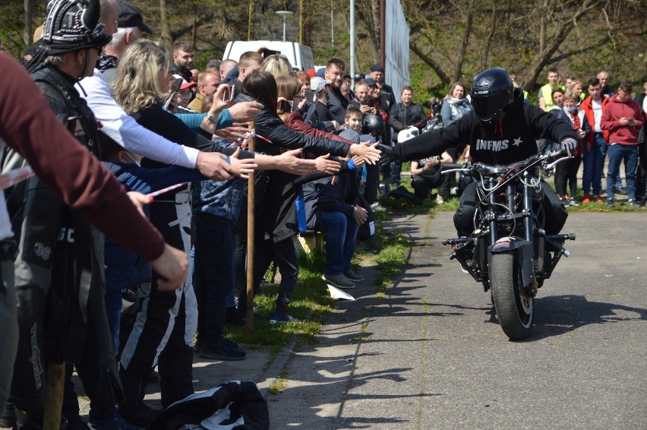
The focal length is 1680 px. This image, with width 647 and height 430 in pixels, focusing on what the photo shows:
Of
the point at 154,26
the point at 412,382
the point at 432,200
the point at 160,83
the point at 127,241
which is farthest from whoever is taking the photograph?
the point at 154,26

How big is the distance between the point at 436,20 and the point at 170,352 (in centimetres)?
5529

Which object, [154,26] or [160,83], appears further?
[154,26]

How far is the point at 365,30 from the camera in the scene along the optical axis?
65719 millimetres

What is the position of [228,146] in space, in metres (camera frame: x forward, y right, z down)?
(10.07, -0.57, -0.41)

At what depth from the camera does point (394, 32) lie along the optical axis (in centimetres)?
3368

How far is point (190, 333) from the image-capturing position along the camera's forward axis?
29.1ft

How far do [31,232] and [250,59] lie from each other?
30.3 ft

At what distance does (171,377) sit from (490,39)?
50.6 m

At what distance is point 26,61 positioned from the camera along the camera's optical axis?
6.86m

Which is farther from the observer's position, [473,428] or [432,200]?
[432,200]

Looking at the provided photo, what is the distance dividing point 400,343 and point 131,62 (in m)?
4.40

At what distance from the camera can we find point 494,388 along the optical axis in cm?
985

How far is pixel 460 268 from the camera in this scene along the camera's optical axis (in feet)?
59.0

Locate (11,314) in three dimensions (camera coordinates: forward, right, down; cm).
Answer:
(479, -89, 28)

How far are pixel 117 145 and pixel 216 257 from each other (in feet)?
9.86

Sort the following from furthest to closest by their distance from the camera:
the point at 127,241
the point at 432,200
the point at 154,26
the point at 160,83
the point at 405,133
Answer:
the point at 154,26, the point at 432,200, the point at 405,133, the point at 160,83, the point at 127,241

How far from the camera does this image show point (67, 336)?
574 centimetres

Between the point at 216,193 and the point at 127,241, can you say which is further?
the point at 216,193

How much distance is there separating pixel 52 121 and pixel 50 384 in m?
1.87

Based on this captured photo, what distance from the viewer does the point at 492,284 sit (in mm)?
11848

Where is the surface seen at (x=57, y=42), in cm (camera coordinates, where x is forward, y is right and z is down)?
(626, -99, -64)

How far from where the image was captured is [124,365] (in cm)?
836
